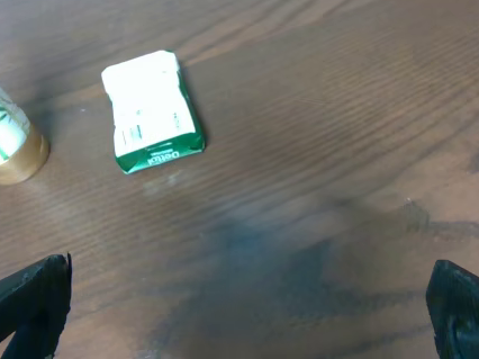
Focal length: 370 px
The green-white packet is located 15.8 centimetres from the end effector's fingertips.
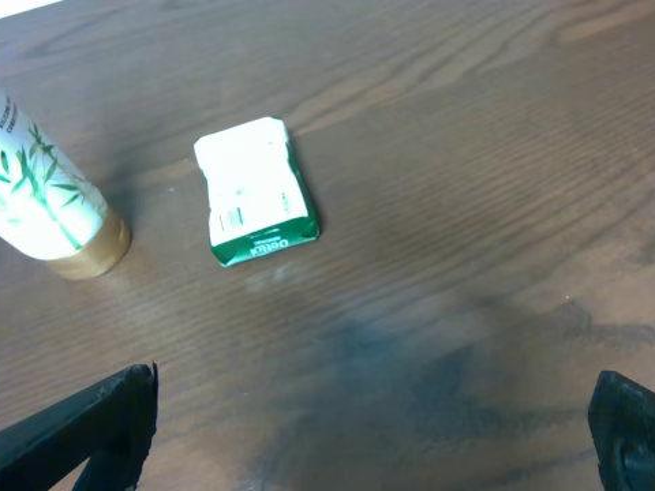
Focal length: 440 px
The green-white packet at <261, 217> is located 15.9 centimetres from the end effector's fingertips.
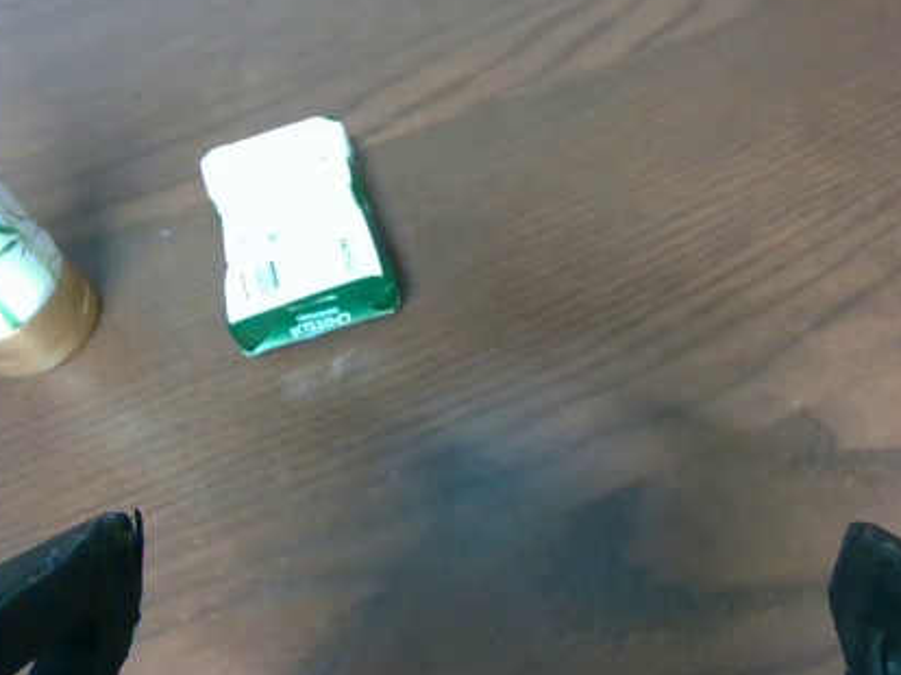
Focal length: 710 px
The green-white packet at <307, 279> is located 15.8 centimetres from the end effector's fingertips.
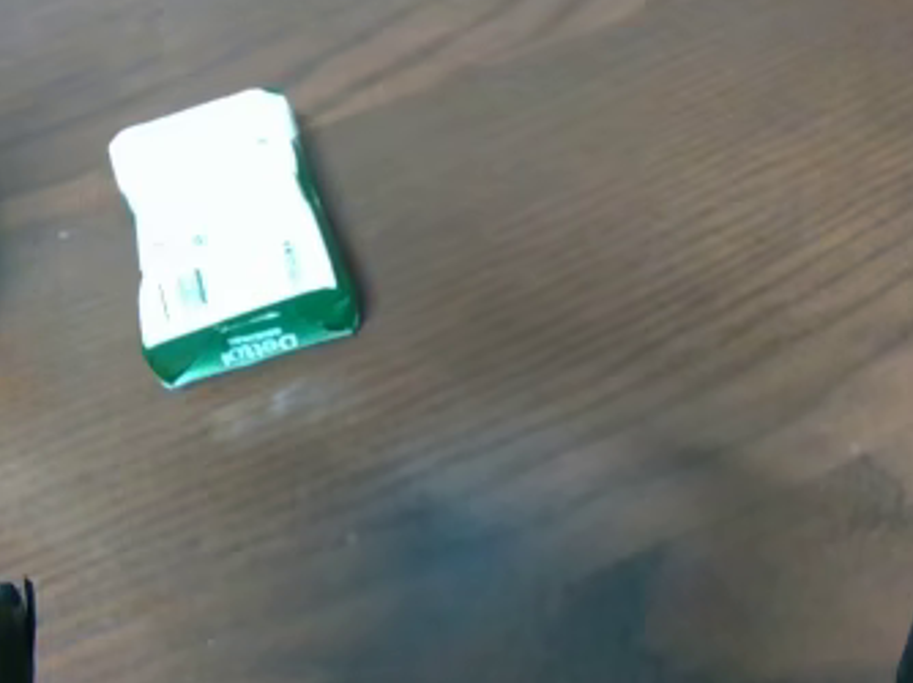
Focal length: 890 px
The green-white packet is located 15.6 centimetres from the end effector's fingertips.
